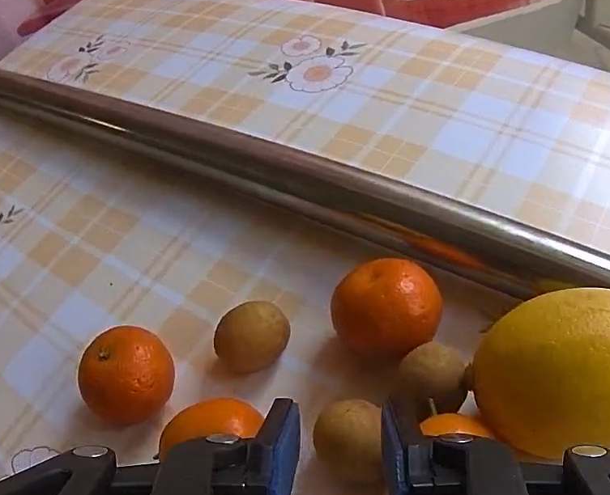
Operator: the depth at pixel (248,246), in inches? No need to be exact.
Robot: 11 in
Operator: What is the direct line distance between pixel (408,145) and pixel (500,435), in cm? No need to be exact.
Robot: 17 cm
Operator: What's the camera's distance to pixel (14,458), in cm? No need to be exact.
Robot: 22 cm
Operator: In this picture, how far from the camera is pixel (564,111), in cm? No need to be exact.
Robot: 30 cm
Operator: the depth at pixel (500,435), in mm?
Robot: 176 mm
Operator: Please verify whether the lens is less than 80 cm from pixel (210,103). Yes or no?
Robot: yes
